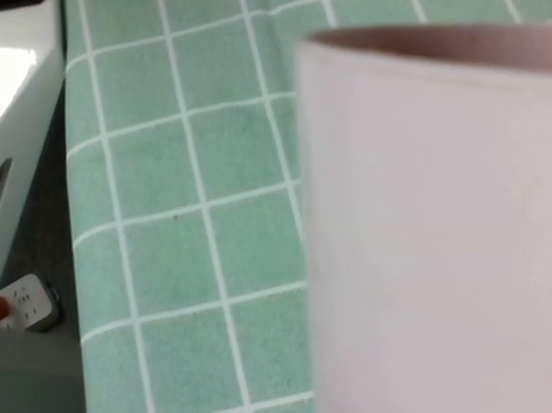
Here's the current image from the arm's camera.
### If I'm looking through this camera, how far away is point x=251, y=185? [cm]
37.9

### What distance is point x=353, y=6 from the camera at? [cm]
41.5

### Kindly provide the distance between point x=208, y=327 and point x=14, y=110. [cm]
16.5

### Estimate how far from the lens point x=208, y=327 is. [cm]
35.3

